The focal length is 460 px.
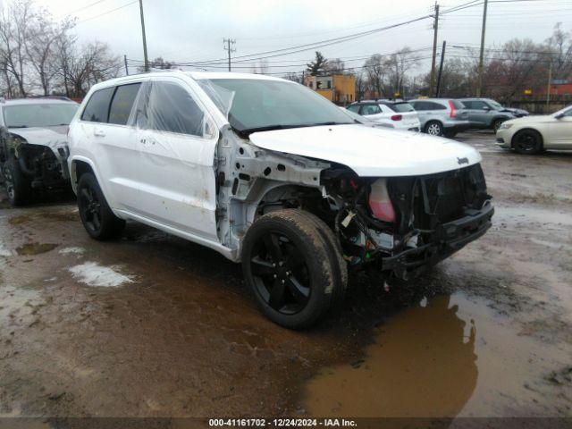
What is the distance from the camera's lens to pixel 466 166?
3227mm

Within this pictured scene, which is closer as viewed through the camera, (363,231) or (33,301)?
(363,231)

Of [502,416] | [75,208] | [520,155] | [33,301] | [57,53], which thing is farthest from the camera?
[57,53]

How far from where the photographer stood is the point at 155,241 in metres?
5.42

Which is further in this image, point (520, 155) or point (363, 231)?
point (520, 155)

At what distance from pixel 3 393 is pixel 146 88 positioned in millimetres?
2820

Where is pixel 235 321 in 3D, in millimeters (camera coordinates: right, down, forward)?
(-378, 800, 3418)

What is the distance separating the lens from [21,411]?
8.13ft

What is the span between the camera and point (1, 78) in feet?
97.3

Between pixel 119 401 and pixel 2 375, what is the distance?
856 mm

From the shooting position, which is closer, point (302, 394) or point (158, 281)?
point (302, 394)

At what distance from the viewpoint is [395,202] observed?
2936mm

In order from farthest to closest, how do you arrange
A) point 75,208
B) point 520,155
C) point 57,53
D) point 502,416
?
point 57,53 → point 520,155 → point 75,208 → point 502,416

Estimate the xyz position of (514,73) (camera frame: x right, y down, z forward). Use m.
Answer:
(28.43, -17.53, 56.84)

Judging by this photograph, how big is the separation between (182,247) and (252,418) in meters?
3.05

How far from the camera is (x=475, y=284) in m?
4.05

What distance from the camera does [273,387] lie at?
2.65 metres

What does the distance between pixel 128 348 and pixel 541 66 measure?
6887 cm

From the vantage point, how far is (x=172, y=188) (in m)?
3.95

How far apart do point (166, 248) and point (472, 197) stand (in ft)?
10.7

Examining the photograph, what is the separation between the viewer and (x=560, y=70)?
65562 millimetres

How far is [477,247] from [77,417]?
418cm

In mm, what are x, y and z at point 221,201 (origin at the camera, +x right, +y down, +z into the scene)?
(-506, -101, 3566)
